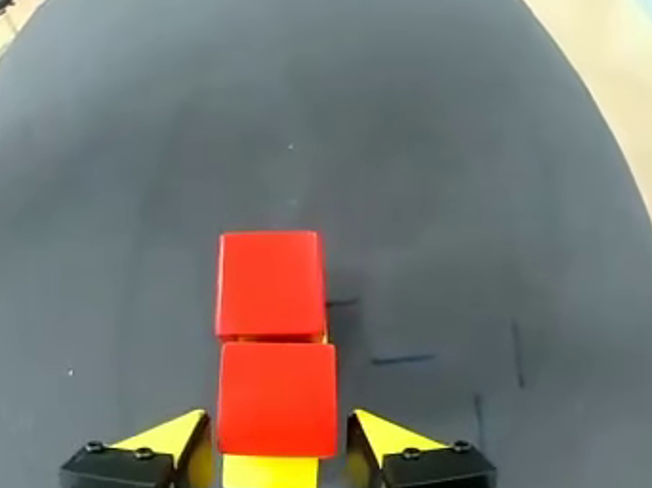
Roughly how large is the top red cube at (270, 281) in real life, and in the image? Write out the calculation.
Physical size ≈ 3.1 cm
Endpoints: (270, 233), (270, 340)
Apparent size = 340 - 233 = 107 px
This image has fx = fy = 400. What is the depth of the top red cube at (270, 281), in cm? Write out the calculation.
Depth = focal length × physical size / apparent size = 400 × 3.1 / 107 = 11.6 cm
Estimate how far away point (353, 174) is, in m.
0.266
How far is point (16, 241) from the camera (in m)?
0.254
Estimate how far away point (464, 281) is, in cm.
23.4
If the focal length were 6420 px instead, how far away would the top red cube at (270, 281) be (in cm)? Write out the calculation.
Depth = focal length × physical size / apparent size = 6420 × 3.1 / 107 = 186.0 cm
